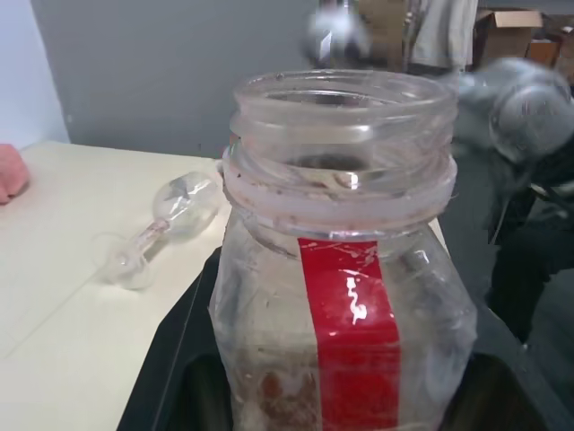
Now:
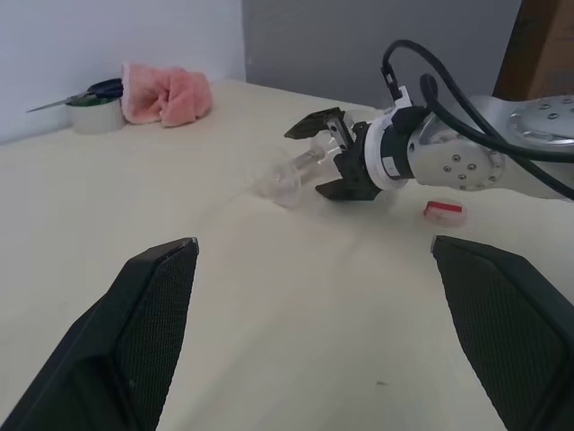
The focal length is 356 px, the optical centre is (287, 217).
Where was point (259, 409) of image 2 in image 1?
out of view
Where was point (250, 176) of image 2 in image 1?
[90, 261]
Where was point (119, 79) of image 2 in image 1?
out of view
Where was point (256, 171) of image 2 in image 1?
[97, 253]
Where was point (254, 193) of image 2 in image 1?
[98, 281]
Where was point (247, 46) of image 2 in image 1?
[62, 104]
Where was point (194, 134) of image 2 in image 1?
[10, 219]
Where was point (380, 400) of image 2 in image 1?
out of view
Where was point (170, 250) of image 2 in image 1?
on the gripper
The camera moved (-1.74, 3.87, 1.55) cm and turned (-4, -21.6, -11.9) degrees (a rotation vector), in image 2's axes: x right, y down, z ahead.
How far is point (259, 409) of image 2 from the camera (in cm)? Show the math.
Match in image 1: out of view, so can't triangulate
Depth: about 20.3 cm
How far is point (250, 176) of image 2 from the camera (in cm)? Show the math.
Match in image 1: (90, 261)
Lens distortion: small
Without the rotation = (90, 261) rotated by (4, 21.6, 11.9) degrees = (239, 209)
Disparity in y = 209 - 176 = 33 px
Pixels from centre = 209 - 217 = -8 px
Depth = (focal length * move down - pixels from centre * move ahead) / disparity = (356 * 3.87 - (-8) * 1.55) / 33 = (1377.72 - (-12.4)) / 33 = 1390.12 / 33 = 42.1 cm
